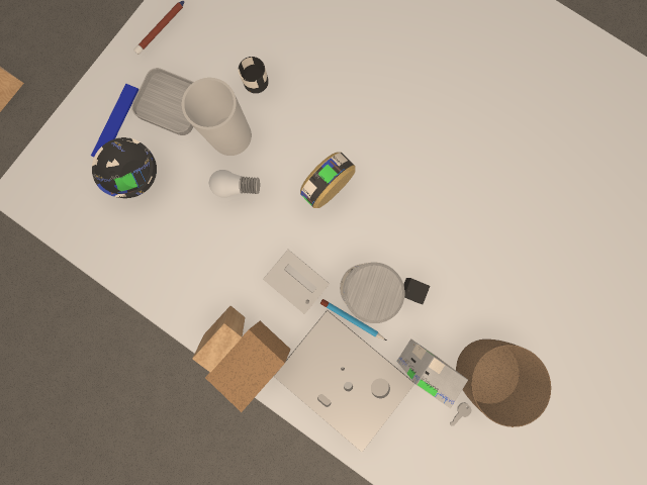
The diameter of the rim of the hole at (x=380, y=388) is 1.1 inches.
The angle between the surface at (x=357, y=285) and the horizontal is 0 deg.
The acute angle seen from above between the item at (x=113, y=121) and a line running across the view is 68 deg.
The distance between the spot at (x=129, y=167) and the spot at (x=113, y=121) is 3.1 inches.
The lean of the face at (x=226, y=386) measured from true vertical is 90 deg.
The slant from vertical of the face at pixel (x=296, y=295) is 90 deg.
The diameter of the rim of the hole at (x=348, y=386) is 0.5 inches.
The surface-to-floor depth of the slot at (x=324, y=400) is 0.3 inches.
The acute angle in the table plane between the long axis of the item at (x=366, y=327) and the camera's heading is 59 deg.
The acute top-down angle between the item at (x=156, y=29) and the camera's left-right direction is 50 deg.
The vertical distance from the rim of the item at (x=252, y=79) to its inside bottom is 1.1 inches.
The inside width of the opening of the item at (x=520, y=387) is 4.0 inches.
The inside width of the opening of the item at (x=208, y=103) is 2.5 inches.
